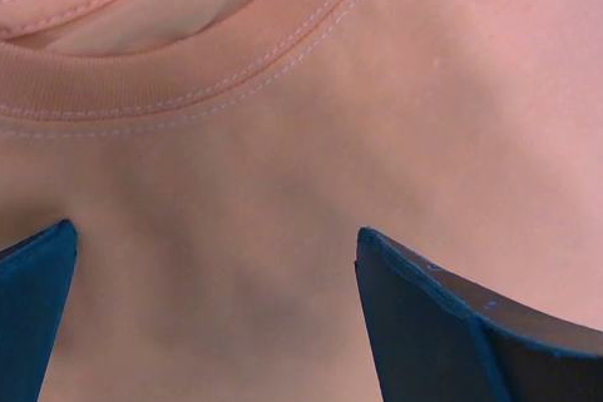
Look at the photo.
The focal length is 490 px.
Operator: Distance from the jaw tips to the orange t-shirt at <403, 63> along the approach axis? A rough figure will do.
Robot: 5 cm.
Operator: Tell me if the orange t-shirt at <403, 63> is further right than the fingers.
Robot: Yes.
